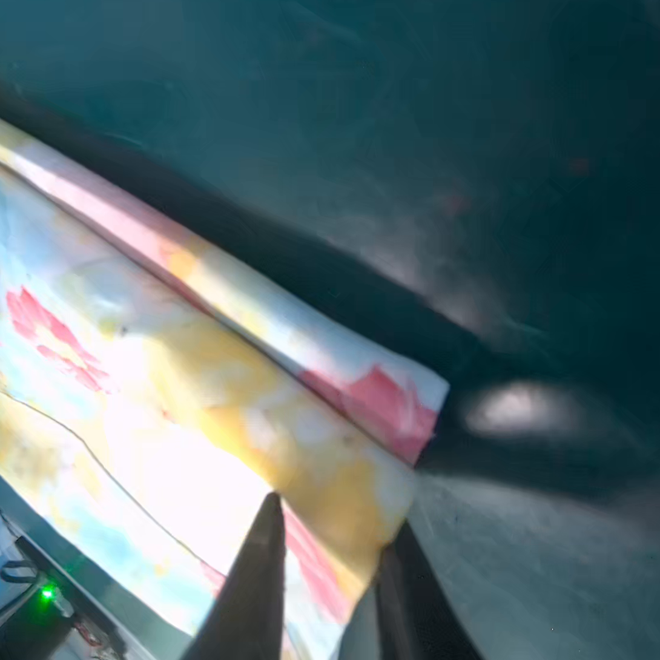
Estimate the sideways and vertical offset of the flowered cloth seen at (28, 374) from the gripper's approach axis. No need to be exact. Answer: Left: 5 inches, down: 1 inch
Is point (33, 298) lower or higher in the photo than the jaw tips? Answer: Higher
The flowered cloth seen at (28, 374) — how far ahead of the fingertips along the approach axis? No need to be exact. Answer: 3 inches
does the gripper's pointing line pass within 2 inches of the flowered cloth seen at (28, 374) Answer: Nope
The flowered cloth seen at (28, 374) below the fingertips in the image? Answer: Nope
